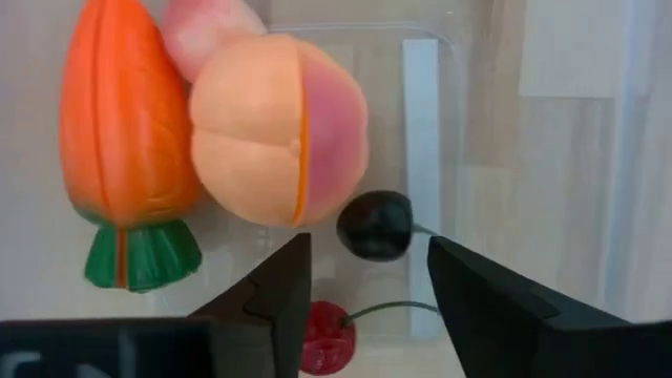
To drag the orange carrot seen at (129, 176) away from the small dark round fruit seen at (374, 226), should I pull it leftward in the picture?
Yes
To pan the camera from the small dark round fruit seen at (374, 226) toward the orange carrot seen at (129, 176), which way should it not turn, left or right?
Right
